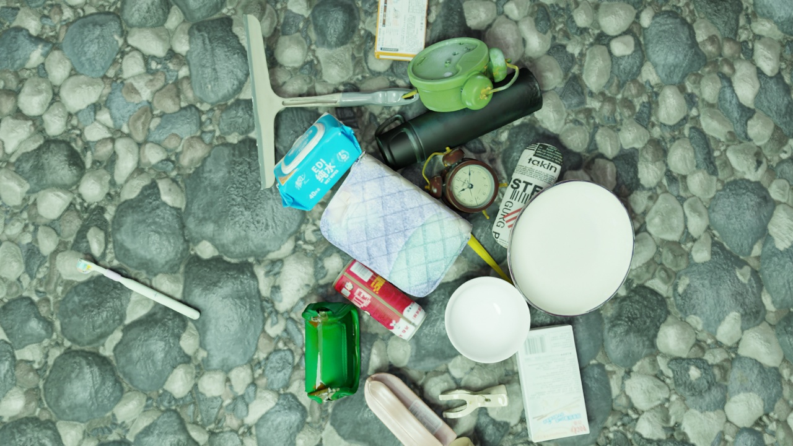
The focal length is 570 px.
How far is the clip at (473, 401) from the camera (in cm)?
81.7
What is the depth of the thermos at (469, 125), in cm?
84.0
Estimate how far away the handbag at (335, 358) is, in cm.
77.6
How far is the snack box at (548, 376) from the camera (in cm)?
82.6
